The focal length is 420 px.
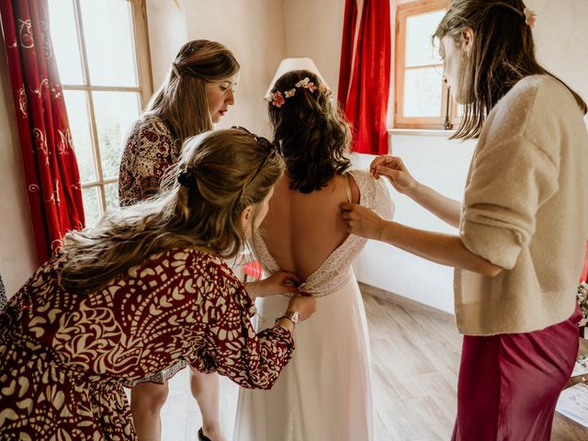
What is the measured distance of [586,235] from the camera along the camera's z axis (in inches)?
36.5

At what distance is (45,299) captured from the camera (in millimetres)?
816

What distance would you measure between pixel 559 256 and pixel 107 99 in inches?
91.4

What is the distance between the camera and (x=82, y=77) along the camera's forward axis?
2.23m

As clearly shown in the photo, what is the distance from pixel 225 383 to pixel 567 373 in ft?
5.49

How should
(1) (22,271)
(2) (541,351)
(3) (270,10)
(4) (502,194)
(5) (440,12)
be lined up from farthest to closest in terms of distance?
(3) (270,10), (5) (440,12), (1) (22,271), (2) (541,351), (4) (502,194)

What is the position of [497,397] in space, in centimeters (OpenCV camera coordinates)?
(48, 42, 100)

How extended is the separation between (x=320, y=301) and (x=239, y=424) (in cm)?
54

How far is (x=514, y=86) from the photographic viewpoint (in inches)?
33.8

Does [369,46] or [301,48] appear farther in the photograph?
[301,48]

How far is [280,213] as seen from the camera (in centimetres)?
120

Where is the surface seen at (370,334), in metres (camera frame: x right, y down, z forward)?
(0.49, 0.73, 2.71)

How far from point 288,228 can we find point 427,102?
2.06m

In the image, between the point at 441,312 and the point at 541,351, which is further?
the point at 441,312

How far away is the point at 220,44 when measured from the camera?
4.92ft

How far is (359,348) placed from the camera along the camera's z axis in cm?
137

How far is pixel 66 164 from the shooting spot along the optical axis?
6.49ft

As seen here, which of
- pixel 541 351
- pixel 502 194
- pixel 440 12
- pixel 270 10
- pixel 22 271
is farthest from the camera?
pixel 270 10

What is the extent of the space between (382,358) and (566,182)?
5.95 feet

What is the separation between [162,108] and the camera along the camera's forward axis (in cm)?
152

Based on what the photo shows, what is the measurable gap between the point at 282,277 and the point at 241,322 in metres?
0.39

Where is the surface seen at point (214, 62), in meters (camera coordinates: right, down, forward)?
(-0.27, -0.55, 1.46)
